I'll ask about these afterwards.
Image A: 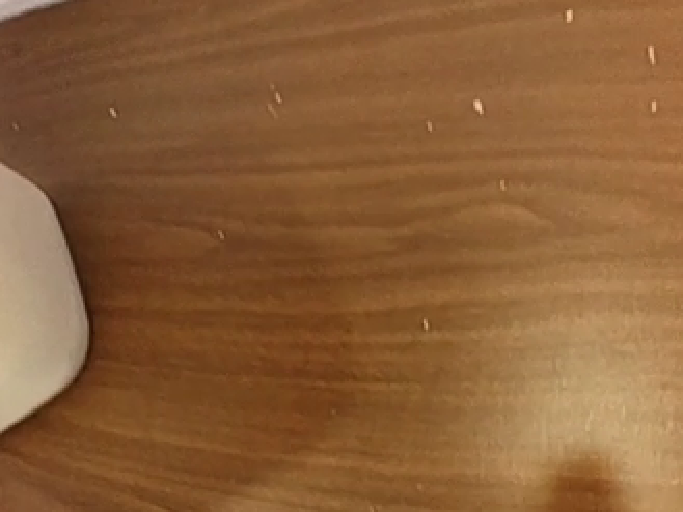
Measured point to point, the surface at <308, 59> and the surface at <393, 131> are 0.090 m apart.
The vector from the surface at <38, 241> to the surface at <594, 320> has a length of 0.354 m.
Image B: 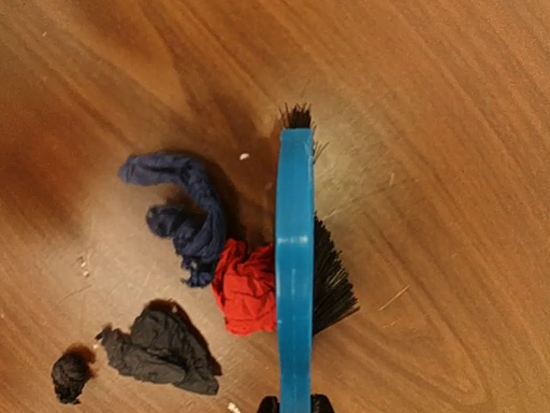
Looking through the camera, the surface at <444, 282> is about 0.160 m away.
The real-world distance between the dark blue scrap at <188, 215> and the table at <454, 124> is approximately 0.126 m.
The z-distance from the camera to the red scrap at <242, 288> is 0.134 m.
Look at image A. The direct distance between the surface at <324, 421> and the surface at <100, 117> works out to 0.304 m.
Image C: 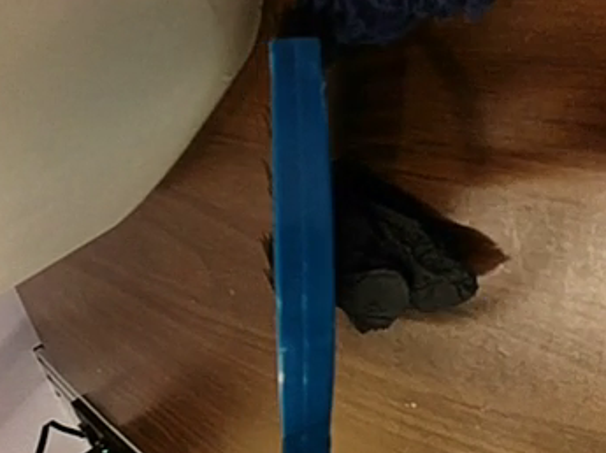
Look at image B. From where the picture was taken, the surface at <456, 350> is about 0.166 m away.
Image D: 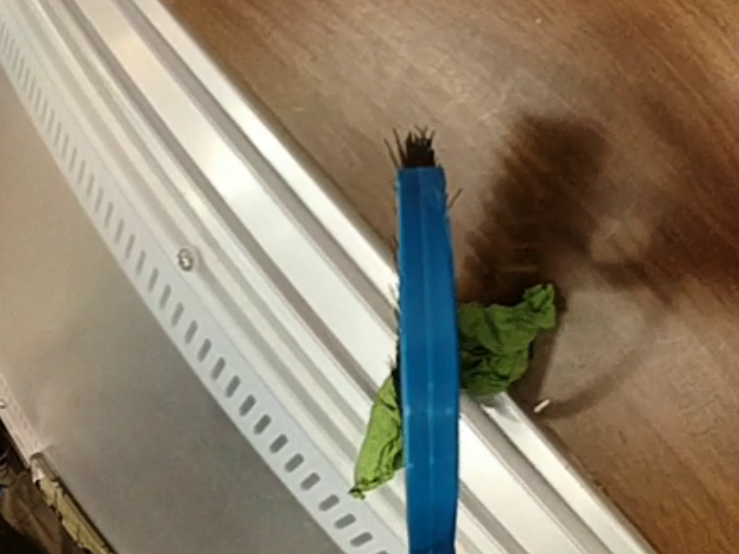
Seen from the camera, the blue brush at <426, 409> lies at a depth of 0.074 m.
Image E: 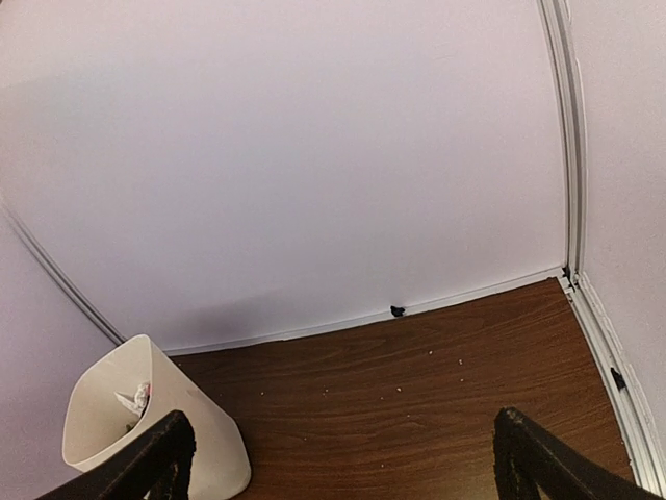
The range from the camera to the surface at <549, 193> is 0.528 m.
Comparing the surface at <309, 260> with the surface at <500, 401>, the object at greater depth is the surface at <309, 260>.
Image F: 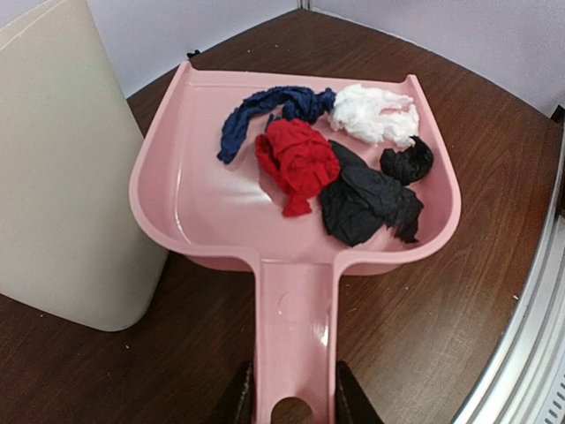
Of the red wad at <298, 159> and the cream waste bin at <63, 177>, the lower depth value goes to the red wad.
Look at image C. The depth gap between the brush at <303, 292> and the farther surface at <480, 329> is 0.067 m.
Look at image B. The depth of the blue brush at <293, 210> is 0.077 m.
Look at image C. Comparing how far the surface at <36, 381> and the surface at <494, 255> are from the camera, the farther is the surface at <36, 381>.
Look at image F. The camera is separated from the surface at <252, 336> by 0.265 m.
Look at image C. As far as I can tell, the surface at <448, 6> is 0.099 m from the camera.
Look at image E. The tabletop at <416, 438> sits 0.476 m from the camera.
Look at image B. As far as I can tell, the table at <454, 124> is 0.151 m from the camera.
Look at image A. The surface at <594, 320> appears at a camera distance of 0.360 m.
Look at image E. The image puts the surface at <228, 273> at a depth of 0.705 m.
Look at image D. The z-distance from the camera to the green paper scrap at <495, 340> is 0.154 m.
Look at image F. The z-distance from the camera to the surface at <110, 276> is 0.209 m.
